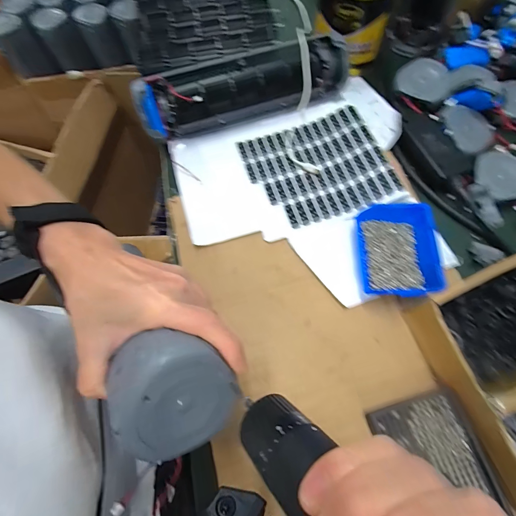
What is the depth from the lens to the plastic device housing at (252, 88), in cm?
43.7
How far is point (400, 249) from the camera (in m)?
0.34
